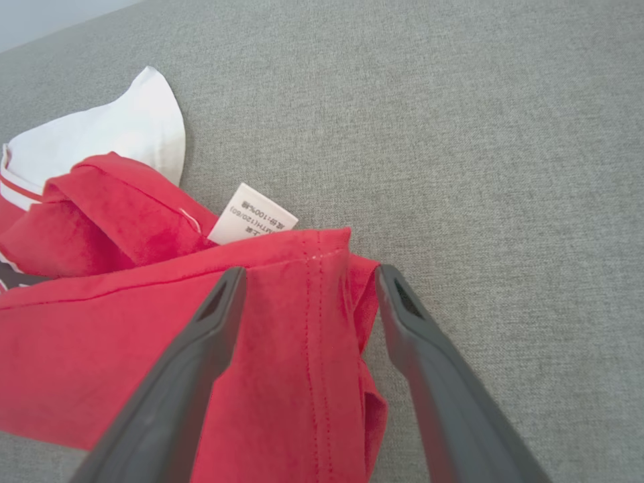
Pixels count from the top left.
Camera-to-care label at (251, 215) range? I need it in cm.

13.2

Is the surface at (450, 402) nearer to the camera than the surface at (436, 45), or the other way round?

surface at (450, 402)

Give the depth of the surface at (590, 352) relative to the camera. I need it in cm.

12.6

